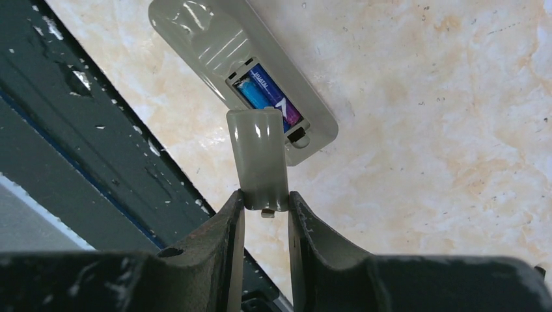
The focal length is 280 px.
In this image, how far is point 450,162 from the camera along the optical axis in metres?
0.222

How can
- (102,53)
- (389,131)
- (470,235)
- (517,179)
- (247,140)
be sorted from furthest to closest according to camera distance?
1. (470,235)
2. (517,179)
3. (389,131)
4. (102,53)
5. (247,140)

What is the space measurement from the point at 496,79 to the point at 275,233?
20.6 cm

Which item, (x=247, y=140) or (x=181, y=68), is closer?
(x=247, y=140)

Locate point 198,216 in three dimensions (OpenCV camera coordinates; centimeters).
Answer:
(-6.8, 5.1, 24.6)

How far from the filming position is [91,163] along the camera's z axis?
0.711 feet

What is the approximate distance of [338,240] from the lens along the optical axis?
0.084 meters

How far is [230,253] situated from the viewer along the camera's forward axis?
8.4 cm

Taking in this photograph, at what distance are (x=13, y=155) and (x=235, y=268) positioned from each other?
21.5 centimetres

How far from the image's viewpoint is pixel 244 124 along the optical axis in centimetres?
11.8

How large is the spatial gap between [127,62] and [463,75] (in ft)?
0.725

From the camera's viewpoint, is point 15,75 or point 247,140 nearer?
point 247,140

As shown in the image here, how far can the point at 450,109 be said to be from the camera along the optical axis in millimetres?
199

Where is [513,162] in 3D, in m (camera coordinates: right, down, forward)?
(0.190, 0.003, 0.222)

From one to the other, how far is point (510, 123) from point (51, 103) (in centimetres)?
32.8

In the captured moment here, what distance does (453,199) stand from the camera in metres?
0.241

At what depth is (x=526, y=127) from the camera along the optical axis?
8.13 inches

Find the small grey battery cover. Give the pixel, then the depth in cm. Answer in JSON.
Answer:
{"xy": [259, 156], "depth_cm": 12.6}
